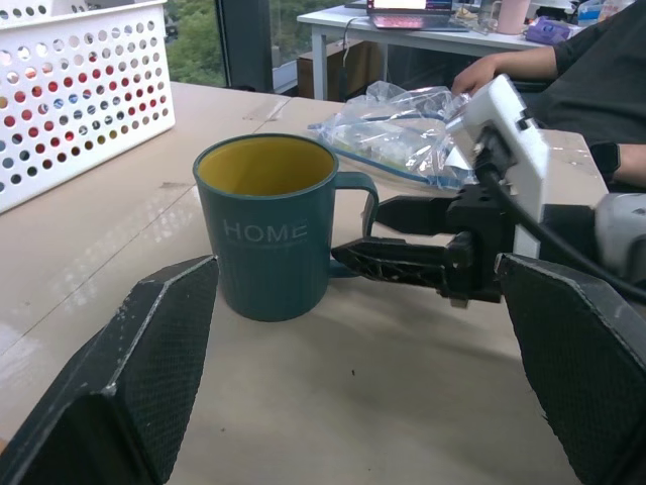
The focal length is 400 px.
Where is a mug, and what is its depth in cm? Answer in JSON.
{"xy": [284, 232], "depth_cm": 20.6}
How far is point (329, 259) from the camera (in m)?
0.25
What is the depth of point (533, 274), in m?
0.09
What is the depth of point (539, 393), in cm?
8.2
